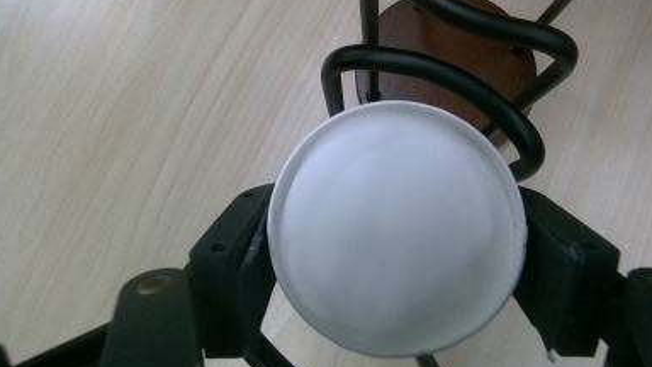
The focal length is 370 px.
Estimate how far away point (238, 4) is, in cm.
23.8
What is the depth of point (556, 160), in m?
0.220
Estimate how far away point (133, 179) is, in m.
0.225
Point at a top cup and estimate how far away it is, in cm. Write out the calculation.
Location: (398, 228)
Edge pixels: (338, 114), (453, 343)
Span in the image = √((453 - 338)² + (343 - 114)²) = 256 px
True span ≈ 5.4 cm
Depth = focal length × true span / span in the image = 370 × 5.4 / 256 = 7.8 cm
